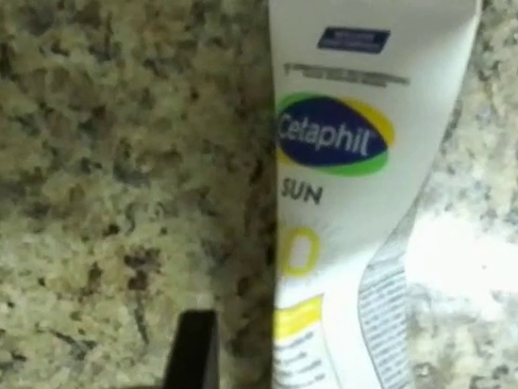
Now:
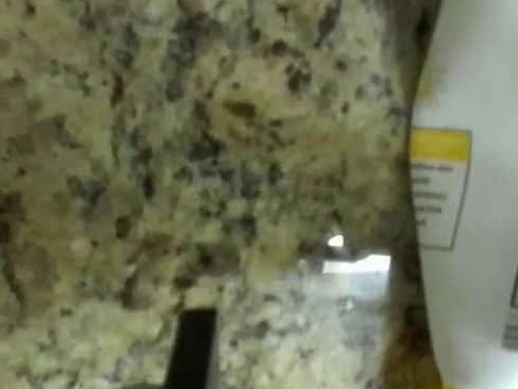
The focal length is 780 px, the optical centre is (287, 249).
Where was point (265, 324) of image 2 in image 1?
hidden
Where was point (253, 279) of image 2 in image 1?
hidden
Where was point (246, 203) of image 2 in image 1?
hidden
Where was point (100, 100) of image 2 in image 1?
[240, 178]
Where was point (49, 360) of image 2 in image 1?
out of view
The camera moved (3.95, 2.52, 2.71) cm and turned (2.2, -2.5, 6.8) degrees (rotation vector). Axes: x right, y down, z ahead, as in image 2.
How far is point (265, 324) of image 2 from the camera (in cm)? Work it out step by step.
Match in image 1: hidden, so can't triangulate
Depth by eye ≈ 20.5 cm
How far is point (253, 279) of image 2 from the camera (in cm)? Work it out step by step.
Match in image 1: hidden, so can't triangulate
Depth by eye ≈ 20.1 cm
